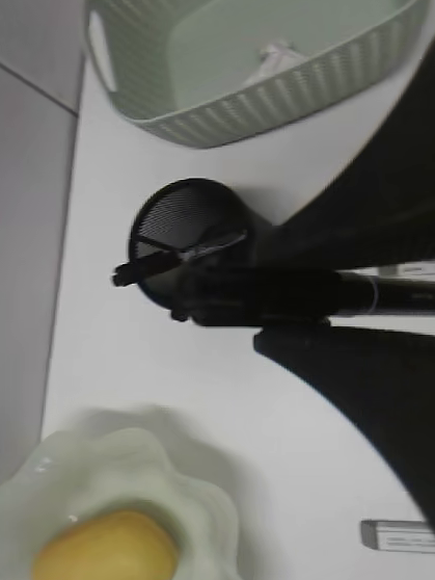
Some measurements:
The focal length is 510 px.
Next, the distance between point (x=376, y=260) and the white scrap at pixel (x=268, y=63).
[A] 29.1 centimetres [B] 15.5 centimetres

[A] 29.1 centimetres

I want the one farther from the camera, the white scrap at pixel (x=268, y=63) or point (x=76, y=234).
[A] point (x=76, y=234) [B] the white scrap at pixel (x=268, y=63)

[A] point (x=76, y=234)

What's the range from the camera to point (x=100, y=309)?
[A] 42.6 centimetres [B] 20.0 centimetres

[A] 42.6 centimetres

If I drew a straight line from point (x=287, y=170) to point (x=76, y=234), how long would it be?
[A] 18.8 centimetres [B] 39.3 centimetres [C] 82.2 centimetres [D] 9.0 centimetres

[A] 18.8 centimetres

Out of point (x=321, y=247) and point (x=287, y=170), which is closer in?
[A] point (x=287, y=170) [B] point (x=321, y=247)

[B] point (x=321, y=247)

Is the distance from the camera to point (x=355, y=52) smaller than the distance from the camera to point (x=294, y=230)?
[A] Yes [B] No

[B] No

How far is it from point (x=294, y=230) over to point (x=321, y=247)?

0.9 centimetres.

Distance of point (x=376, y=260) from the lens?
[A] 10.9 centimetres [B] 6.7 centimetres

[A] 10.9 centimetres

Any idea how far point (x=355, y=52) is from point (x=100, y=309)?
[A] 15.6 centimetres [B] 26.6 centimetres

[B] 26.6 centimetres

